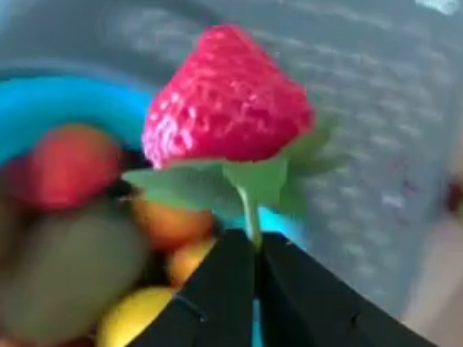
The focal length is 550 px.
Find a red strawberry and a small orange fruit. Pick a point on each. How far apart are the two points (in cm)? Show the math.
Red strawberry: at (229, 113), depth ~ 9.5 cm
Small orange fruit: at (174, 226), depth ~ 22.0 cm
Offset across the image ~ 3.6 cm
Depth offset = 22.0 - 9.5 = 12.5 cm
Distance = sqrt(offset across the image**2 + depth offset**2) = sqrt(3.6**2 + 12.5**2) = 13.0 cm
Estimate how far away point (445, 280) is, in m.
0.361
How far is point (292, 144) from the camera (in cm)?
10.0
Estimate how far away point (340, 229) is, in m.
0.232
